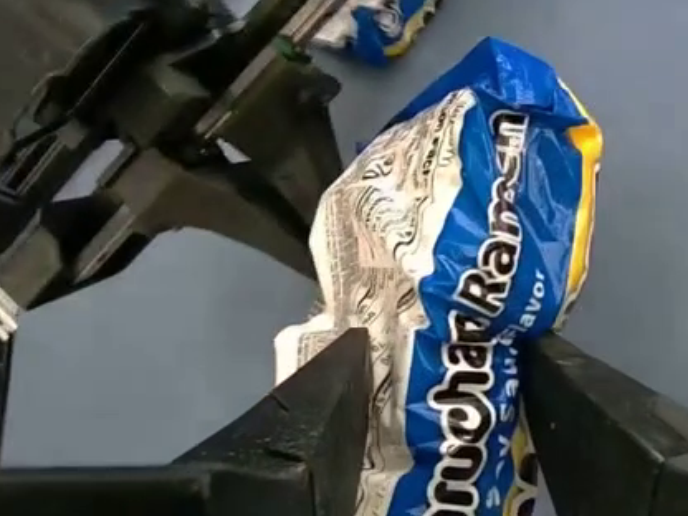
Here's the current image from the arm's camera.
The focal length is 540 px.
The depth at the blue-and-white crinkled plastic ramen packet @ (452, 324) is 8.7cm.
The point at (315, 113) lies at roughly 16.5cm from the camera.
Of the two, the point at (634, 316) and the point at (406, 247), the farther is the point at (634, 316).
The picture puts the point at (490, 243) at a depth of 8.8cm.
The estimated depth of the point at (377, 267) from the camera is 10.0cm.
